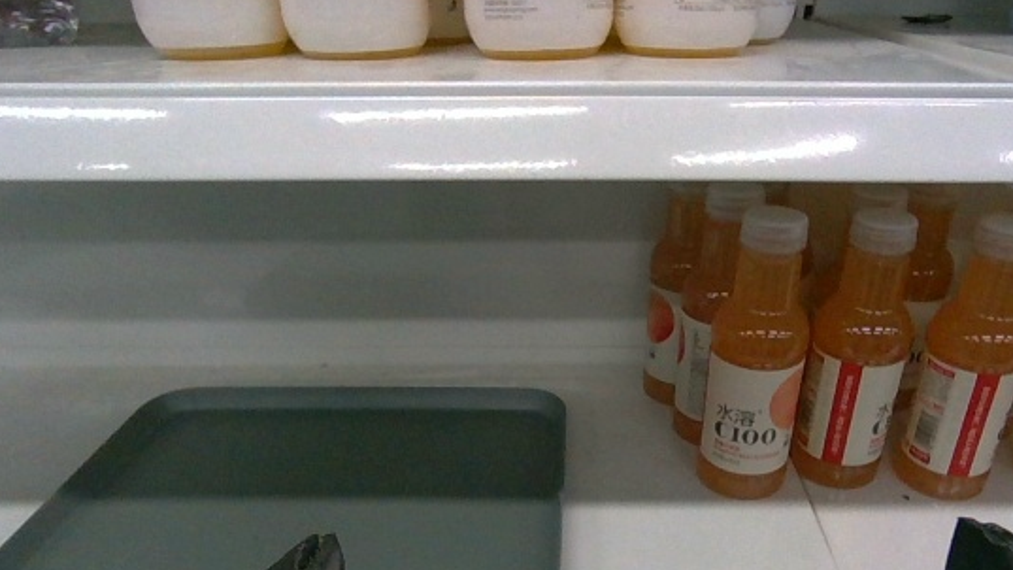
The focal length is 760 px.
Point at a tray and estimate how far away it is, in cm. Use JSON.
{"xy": [423, 540], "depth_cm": 47.8}
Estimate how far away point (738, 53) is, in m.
0.34
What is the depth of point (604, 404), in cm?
62.7
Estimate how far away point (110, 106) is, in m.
0.25
